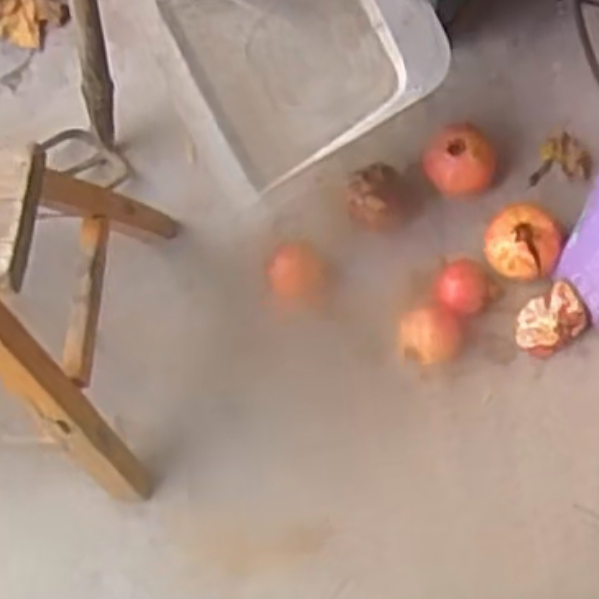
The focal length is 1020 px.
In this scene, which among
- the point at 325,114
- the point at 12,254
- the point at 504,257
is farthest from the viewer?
the point at 504,257

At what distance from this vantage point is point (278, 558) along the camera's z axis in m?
1.186

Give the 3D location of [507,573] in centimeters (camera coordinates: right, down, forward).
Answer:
(23.6, 30.7, 116.7)

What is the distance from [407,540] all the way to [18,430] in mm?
446

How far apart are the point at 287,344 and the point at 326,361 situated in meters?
0.052

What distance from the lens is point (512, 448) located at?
120.5cm

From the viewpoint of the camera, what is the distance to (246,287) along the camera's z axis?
1.267 meters

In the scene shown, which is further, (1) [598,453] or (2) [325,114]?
(1) [598,453]

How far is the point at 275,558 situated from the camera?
3.891 ft

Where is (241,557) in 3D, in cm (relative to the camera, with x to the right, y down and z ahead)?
(-6.3, 28.7, 118.5)

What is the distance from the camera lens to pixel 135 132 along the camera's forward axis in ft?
4.374

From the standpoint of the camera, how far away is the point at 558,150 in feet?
4.033

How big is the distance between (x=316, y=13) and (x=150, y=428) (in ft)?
1.688

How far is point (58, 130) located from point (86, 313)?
368 mm

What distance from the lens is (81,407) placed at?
3.357ft

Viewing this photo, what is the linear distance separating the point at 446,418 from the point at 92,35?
602 mm

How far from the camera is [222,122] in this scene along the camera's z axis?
1.039 metres

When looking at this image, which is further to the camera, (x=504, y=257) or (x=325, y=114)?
(x=504, y=257)

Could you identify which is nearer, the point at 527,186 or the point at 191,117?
the point at 191,117

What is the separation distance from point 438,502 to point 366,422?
12.6 centimetres

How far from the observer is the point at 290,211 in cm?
126.6

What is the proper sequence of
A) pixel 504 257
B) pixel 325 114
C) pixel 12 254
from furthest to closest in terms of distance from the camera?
pixel 504 257 → pixel 325 114 → pixel 12 254

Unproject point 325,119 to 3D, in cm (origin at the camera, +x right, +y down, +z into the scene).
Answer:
(2.7, -19.1, 106.7)
